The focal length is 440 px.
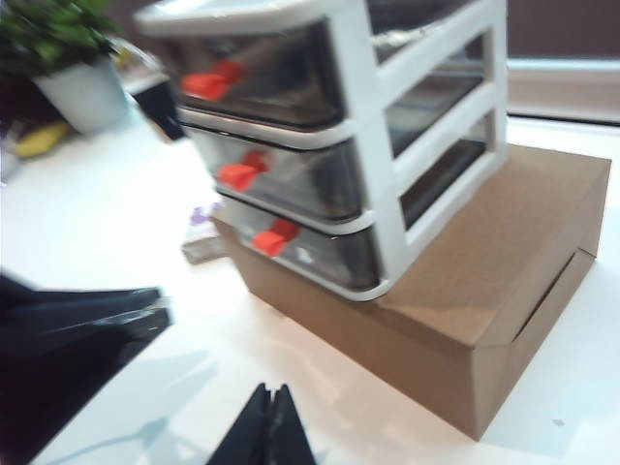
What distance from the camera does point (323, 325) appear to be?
0.320 meters

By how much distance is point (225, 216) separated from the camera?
0.351 m

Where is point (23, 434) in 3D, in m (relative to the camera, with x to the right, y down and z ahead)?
(-0.124, 0.086, 0.186)

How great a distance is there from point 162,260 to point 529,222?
373 millimetres

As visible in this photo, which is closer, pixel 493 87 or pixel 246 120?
pixel 246 120

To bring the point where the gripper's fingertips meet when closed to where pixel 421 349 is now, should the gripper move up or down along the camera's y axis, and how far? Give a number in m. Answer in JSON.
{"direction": "down", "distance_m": 0.026}

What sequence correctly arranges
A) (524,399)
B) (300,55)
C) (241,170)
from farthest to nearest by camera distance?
1. (524,399)
2. (241,170)
3. (300,55)

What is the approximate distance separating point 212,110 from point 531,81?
1.591 ft

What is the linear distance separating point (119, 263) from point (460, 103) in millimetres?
406

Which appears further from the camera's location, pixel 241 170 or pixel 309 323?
pixel 309 323

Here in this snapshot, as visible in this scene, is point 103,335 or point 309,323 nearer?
point 103,335

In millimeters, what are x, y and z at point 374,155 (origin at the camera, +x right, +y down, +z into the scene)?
(27, -34, 201)

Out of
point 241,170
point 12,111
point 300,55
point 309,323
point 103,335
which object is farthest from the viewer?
point 12,111

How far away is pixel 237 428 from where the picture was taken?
83 mm

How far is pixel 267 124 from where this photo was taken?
0.203 meters

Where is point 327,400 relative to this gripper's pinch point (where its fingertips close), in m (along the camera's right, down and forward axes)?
(0.017, 0.079, 0.207)

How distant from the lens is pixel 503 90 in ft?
0.912

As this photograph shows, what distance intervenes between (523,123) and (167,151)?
521mm

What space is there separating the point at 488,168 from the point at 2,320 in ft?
0.944

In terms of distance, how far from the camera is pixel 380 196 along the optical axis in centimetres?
21.3

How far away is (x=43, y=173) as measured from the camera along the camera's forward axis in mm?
789

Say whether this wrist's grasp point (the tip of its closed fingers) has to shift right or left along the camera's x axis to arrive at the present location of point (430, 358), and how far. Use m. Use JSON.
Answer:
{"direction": "right", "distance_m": 0.070}

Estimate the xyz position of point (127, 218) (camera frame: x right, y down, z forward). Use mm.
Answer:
(-247, -16, 580)

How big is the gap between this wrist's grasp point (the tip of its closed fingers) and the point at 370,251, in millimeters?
139

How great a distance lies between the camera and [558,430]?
24.9cm

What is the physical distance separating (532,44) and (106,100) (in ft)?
2.431

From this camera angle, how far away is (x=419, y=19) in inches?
8.66
